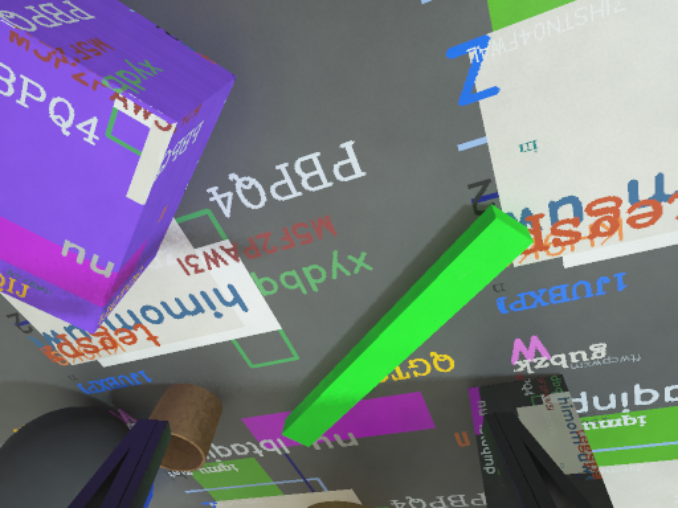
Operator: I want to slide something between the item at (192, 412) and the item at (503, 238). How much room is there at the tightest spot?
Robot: Roughly 32 mm
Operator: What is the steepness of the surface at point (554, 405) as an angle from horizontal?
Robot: Roughly 90 deg
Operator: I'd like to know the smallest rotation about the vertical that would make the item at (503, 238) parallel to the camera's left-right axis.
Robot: Roughly 59 deg
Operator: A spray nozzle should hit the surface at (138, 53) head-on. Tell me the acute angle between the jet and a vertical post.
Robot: Roughly 90 deg
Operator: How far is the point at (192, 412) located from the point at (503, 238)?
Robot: Roughly 158 mm
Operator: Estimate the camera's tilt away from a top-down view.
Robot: Roughly 35 deg
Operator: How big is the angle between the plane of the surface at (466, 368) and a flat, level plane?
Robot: Roughly 0 deg
